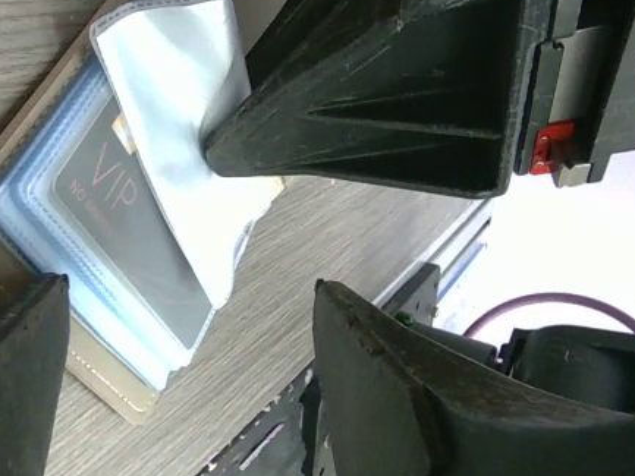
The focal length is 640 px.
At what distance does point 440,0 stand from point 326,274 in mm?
204

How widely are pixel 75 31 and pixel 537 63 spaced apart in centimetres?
10.0

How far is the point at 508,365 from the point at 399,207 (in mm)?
108

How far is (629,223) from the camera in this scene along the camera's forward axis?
631 millimetres

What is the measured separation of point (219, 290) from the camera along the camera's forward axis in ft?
0.657

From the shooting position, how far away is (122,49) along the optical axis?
0.459 feet

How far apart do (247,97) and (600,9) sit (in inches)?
3.44

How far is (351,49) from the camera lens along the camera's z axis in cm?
14.0

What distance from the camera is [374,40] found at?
13.5 centimetres

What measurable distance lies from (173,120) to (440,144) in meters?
0.070

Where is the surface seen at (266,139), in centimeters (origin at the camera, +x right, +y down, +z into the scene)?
(-1.4, -2.6, 17.0)

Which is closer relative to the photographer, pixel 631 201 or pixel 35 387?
pixel 35 387

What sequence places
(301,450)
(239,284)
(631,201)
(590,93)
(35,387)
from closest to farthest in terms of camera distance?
(35,387) < (590,93) < (239,284) < (301,450) < (631,201)

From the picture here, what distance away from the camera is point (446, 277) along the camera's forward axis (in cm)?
56.1

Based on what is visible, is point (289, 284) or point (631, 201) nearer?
point (289, 284)

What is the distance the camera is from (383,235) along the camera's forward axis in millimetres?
387

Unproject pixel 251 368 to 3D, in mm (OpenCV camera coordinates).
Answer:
(-28, 55, 267)

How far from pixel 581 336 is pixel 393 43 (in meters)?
0.267

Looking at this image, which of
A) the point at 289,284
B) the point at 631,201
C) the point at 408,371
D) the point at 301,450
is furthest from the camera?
the point at 631,201

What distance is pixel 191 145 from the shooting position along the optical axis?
172 millimetres

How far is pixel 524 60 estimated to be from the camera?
132mm

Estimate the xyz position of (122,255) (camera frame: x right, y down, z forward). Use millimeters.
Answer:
(-50, 5, 158)

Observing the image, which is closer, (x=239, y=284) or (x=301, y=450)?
(x=239, y=284)
